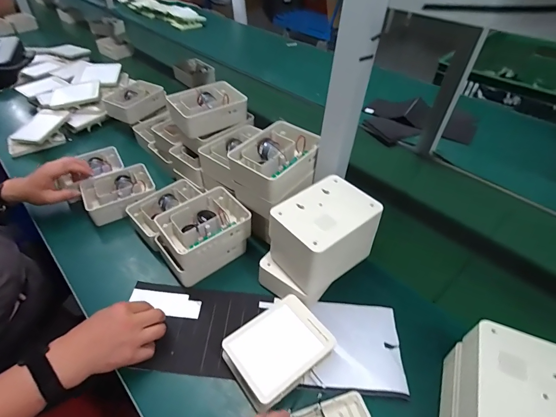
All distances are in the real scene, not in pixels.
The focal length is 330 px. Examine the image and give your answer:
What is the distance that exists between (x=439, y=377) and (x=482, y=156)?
0.68 m

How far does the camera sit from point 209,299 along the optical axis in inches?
21.47

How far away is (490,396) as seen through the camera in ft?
1.20

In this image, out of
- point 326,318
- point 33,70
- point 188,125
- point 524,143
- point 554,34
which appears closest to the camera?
point 554,34

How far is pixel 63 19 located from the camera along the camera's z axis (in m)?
1.67

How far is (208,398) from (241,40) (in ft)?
6.21

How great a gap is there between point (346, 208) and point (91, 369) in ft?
1.33

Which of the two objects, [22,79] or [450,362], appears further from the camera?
[22,79]

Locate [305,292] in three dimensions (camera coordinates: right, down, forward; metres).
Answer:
(0.040, 0.125, 0.493)

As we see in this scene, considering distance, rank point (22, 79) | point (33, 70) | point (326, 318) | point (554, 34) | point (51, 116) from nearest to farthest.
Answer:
point (554, 34), point (326, 318), point (51, 116), point (22, 79), point (33, 70)

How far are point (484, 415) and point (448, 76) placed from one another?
69.0 centimetres

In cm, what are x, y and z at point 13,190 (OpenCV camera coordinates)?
(-52.7, -3.6, 61.5)

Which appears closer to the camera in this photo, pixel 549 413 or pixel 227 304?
pixel 549 413

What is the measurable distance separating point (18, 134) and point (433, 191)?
1107 millimetres

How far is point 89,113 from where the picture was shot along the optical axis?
91.1 centimetres

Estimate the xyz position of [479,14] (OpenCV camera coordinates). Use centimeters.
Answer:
(20.4, -19.8, 34.9)

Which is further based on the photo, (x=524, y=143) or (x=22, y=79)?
(x=22, y=79)

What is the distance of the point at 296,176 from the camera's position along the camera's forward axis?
20.97 inches

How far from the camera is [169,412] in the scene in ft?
1.42

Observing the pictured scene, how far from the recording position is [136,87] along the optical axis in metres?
0.92

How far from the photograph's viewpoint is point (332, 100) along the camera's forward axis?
0.47 meters

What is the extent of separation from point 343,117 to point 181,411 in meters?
0.46

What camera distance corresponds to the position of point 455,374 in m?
0.44
